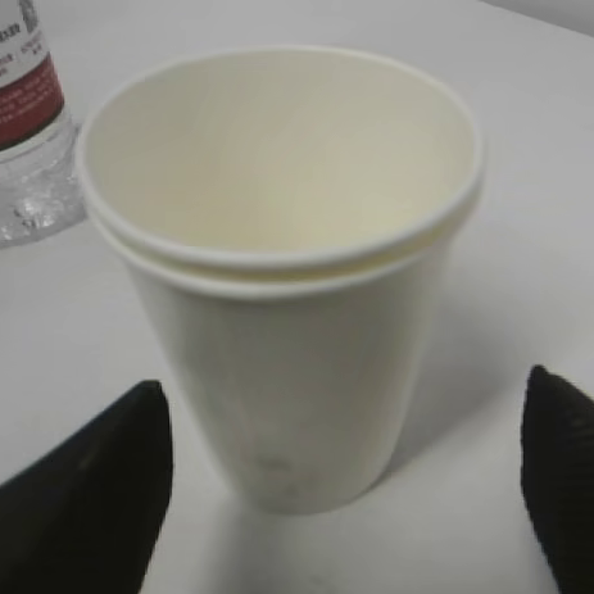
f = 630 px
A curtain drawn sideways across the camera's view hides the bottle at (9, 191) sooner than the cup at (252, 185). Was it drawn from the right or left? Left
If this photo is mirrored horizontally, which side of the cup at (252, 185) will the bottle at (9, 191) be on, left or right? Right
